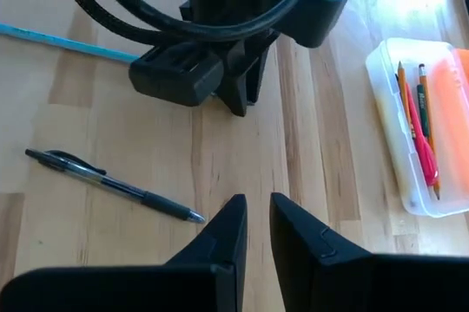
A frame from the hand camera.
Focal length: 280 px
Give the along-axis distance from the fingertip plane to the black pen at <111, 184>. No need to be exact. Reply in plain English.

About 10 cm along the axis.

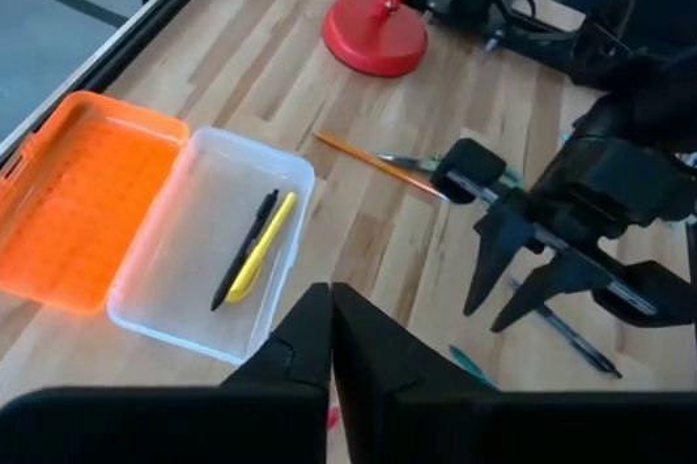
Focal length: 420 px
Give the along-axis distance from the fingertip plane to the black pen at <247, 246>. No need to be exact. Reply in plain English.

About 30 cm along the axis.

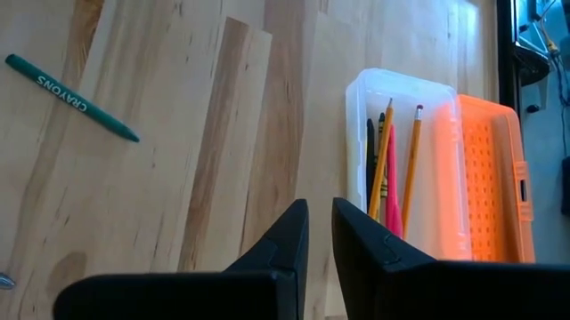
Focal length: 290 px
Give the along-axis distance from the fingertip plane to the pink marker at <392, 191>. No need to be exact. Reply in plain English.

About 16 cm along the axis.

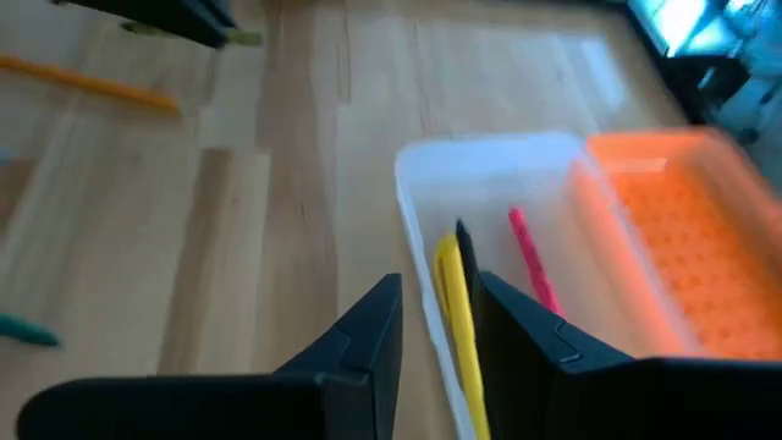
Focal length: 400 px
Give the along-axis distance from the fingertip plane to the pink marker at <534, 259>. No need to be exact. Reply in plain English.

About 12 cm along the axis.

